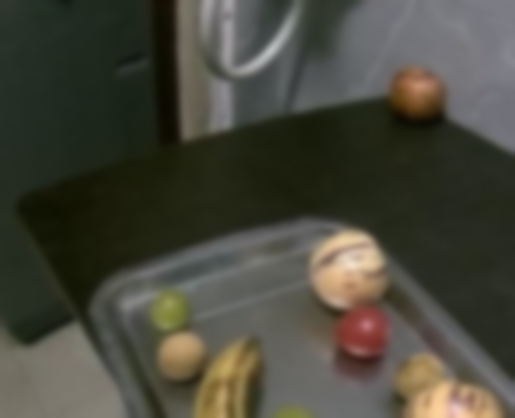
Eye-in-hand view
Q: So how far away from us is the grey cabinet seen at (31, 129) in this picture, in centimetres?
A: 114.5
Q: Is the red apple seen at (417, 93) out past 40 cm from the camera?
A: yes
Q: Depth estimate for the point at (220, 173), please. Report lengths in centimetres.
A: 54.8
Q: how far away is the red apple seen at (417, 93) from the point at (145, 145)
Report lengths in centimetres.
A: 82.3
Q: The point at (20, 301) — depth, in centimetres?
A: 129.5
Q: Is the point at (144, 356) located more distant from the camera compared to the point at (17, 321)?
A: no
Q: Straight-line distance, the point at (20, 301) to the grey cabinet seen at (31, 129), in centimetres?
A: 41.2
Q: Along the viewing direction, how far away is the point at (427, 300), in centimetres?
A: 37.8
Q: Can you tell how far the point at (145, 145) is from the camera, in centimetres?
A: 134.0
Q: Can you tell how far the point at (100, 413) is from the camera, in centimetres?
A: 120.9
